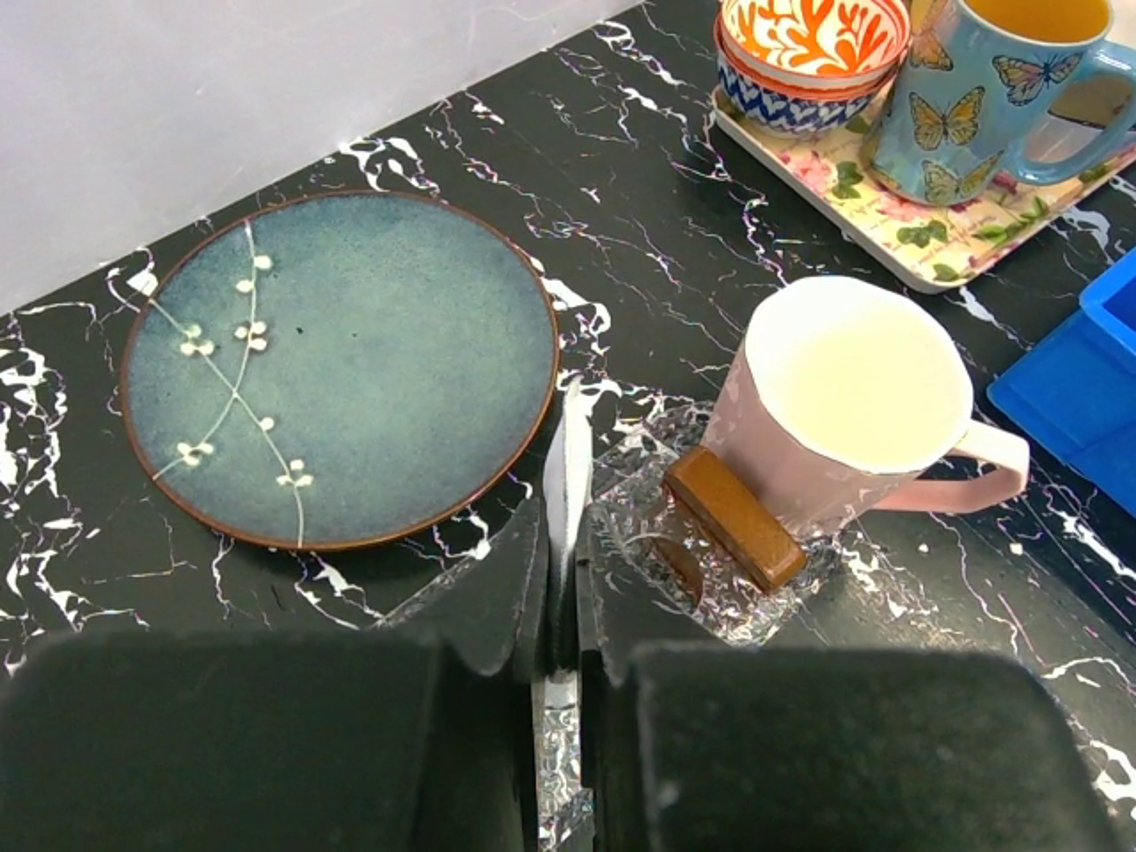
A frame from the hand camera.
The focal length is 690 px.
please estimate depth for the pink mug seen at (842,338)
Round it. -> approx. 25 centimetres
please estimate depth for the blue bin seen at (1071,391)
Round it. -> approx. 34 centimetres
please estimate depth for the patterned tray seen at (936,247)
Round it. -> approx. 43 centimetres
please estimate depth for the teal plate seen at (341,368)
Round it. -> approx. 36 centimetres
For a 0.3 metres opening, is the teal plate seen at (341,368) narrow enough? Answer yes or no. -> yes
